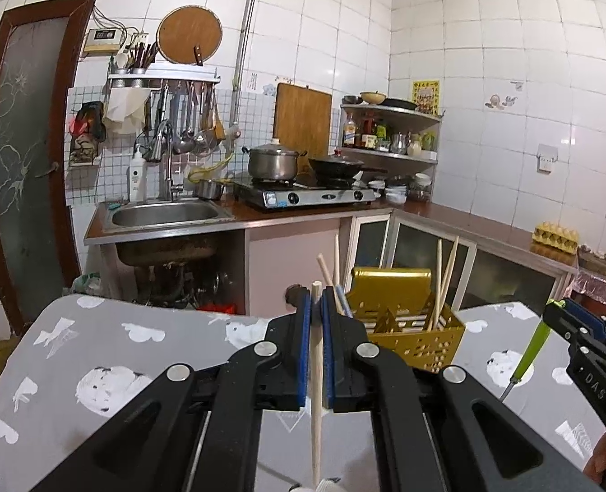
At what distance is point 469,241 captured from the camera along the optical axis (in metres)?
1.205

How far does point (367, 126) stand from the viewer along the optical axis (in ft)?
5.943

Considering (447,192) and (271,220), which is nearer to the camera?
(271,220)

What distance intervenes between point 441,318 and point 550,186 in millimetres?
1644

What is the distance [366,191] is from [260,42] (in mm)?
1115

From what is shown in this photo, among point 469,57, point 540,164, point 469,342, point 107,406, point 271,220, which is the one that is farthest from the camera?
point 469,57

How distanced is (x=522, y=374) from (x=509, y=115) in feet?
6.160

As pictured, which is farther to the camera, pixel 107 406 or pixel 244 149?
pixel 244 149

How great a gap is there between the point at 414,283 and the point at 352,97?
1839mm

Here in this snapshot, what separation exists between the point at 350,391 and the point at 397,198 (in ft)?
5.797

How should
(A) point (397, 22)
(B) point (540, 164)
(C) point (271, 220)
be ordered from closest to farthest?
1. (C) point (271, 220)
2. (B) point (540, 164)
3. (A) point (397, 22)

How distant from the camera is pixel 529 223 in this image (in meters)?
1.345

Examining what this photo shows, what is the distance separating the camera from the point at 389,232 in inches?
63.16

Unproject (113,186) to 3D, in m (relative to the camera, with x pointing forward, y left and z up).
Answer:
(1.170, 0.976, 0.286)

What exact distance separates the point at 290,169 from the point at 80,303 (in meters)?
1.089

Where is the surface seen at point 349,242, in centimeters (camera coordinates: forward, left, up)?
(145.4, -24.4, 1.6)

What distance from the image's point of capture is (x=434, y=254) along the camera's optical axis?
1420mm

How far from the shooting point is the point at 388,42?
6.169 feet

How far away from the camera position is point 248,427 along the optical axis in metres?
0.048

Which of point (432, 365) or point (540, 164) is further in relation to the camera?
point (540, 164)

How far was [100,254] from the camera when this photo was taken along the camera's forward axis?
0.756 m

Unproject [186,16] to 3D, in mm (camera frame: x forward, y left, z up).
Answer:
(1005, 647, 1202)

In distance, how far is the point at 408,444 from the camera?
0.043 metres
